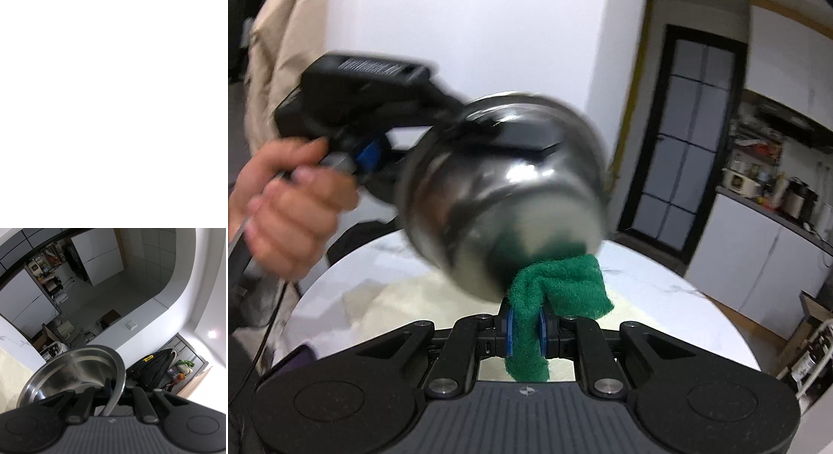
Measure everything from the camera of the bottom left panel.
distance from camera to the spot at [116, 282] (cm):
281
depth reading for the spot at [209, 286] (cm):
125
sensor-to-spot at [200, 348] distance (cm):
184
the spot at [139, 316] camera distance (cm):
133
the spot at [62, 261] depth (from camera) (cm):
173
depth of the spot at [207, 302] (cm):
144
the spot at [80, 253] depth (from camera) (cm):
156
